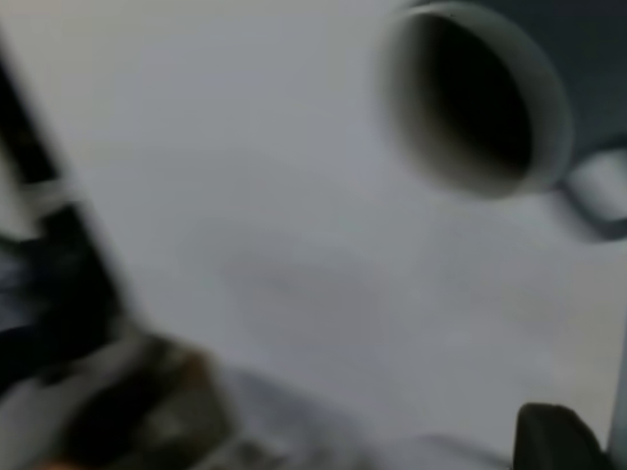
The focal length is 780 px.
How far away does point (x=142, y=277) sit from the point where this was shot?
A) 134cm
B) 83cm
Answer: B)
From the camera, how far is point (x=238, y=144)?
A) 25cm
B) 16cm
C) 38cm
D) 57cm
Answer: D)
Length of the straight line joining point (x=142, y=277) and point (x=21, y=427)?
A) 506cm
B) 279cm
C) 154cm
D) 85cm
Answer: B)
